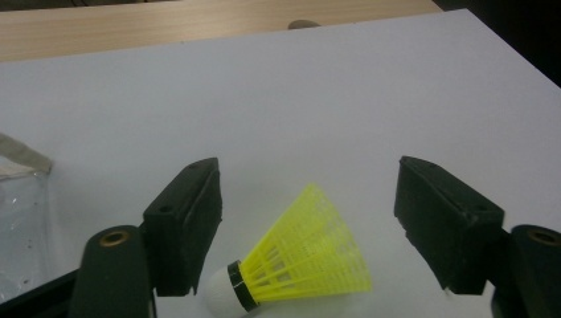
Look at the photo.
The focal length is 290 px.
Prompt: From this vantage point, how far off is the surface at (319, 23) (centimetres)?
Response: 36.4

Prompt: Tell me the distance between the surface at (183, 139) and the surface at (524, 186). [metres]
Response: 0.289

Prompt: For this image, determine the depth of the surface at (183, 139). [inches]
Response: 8.4

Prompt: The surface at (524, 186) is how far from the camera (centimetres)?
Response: 24.7

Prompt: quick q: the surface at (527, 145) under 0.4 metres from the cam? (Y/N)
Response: Y

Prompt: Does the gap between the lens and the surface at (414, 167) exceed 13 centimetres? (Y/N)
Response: N

